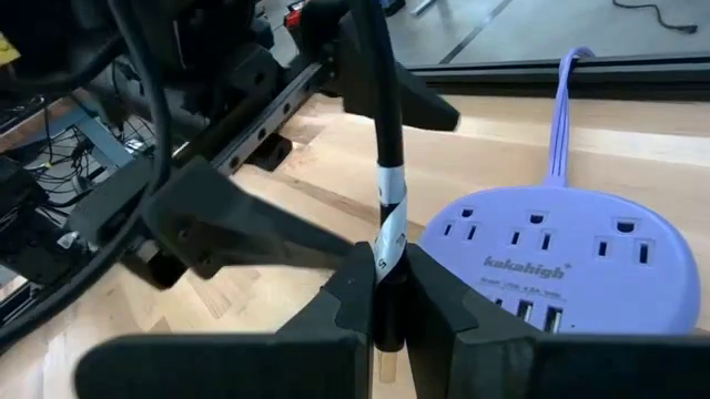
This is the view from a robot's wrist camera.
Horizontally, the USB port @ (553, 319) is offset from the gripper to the right.
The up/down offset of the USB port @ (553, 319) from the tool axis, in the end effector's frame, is 3.2 cm down.
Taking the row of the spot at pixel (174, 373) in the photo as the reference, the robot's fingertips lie above it.
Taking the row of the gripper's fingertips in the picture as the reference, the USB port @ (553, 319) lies below it.
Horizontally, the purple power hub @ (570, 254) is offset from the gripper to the right.
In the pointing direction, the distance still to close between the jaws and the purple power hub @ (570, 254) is 3.2 cm.
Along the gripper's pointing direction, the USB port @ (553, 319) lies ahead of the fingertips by 1.1 cm.
